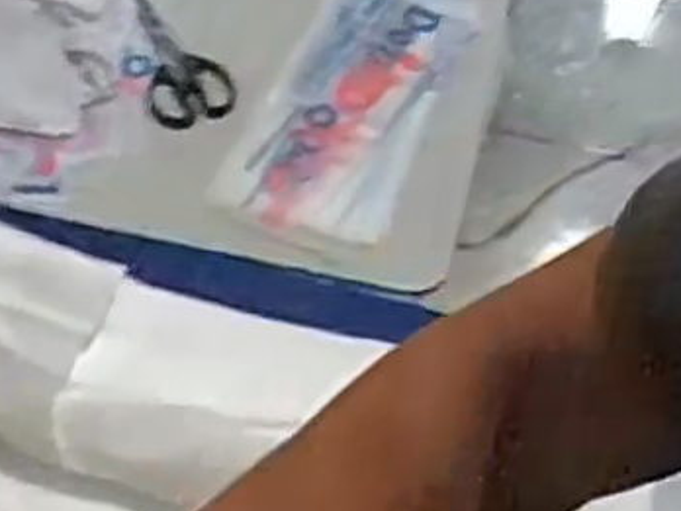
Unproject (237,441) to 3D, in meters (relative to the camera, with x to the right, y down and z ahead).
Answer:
(-0.047, 0.085, 0.581)

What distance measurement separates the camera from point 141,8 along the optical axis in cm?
99.5

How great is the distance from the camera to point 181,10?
1.002 metres

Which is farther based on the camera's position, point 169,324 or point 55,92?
point 55,92

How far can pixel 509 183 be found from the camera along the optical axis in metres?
1.803

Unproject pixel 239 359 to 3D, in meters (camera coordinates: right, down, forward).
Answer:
(-0.048, 0.049, 0.608)

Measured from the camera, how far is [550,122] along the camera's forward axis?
1.795 meters

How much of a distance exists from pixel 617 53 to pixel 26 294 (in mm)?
1375

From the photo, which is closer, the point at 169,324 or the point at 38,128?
the point at 169,324

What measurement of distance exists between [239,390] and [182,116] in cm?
38.9

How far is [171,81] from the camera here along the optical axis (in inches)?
37.48

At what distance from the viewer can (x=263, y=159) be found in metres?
0.909

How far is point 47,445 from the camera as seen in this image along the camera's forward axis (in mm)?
580

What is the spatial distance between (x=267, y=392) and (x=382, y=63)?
0.429 m

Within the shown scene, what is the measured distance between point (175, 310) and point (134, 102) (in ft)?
1.193

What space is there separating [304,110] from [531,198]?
3.093 ft

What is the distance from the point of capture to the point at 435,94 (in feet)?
3.103

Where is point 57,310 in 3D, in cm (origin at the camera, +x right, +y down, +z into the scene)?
(-13.3, 2.6, 59.5)

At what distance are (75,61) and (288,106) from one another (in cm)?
16.5

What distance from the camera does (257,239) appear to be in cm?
87.7
